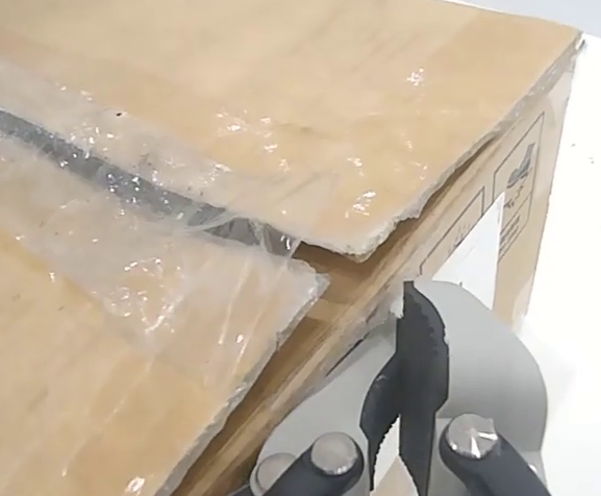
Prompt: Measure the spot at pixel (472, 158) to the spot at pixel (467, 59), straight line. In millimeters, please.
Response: I'd say 39 mm.

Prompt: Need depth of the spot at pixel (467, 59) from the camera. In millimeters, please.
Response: Depth: 150 mm.

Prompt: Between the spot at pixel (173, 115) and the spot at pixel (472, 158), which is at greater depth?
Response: Probably the spot at pixel (173, 115).

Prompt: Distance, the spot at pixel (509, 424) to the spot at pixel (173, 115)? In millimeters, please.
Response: Approximately 129 mm.

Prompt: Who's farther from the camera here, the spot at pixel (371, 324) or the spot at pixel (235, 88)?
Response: The farther one is the spot at pixel (235, 88).

